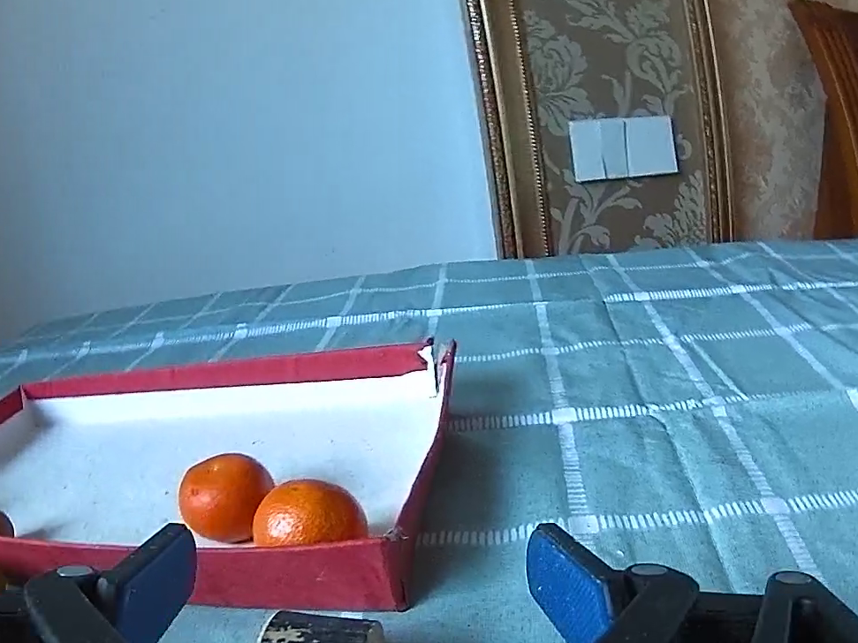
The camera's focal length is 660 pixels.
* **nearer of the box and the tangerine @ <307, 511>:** The tangerine
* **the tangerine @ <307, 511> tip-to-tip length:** 4 cm
